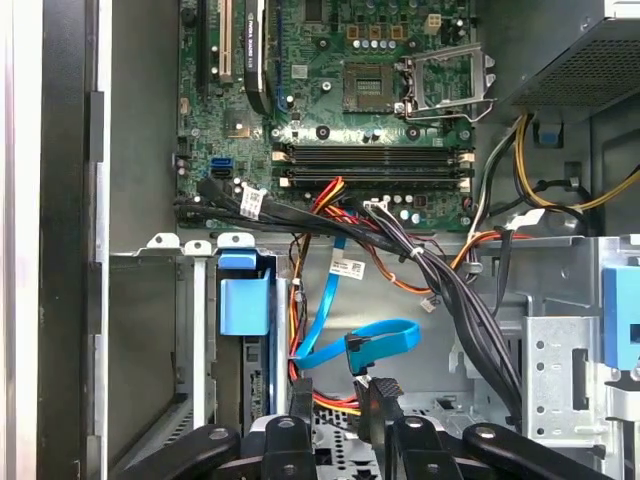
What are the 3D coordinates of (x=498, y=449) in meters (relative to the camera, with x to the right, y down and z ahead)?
(0.047, 0.053, 0.101)

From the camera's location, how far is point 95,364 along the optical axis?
175 millimetres

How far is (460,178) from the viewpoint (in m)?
0.311

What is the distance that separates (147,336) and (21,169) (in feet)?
0.669

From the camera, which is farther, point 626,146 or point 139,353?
point 626,146

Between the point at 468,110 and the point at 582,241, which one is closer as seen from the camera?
the point at 582,241

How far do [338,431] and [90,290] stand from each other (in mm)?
193

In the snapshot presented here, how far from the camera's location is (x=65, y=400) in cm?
16.8

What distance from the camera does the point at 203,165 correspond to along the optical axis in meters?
0.328

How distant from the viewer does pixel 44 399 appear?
0.168m

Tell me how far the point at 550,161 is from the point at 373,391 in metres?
0.292

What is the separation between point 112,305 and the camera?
0.230m

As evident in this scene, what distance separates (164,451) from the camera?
9.8 centimetres

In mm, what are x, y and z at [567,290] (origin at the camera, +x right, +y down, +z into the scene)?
(132, 24, 207)

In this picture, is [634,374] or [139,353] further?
[139,353]

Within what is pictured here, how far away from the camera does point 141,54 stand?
257mm

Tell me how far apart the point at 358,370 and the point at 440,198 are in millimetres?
176
